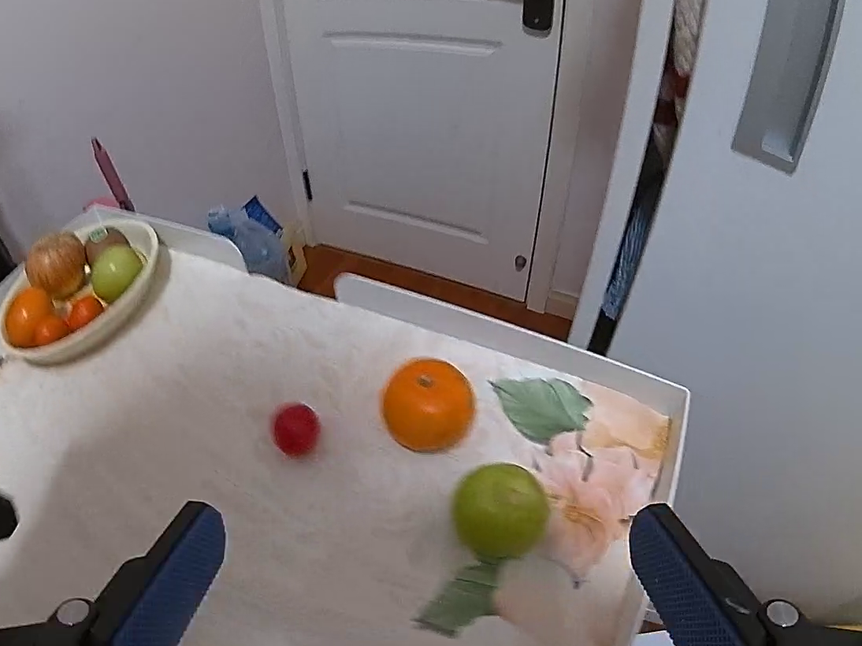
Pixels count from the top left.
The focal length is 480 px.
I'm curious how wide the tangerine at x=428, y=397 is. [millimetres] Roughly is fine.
56 millimetres
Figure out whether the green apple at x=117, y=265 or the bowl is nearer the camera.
the green apple
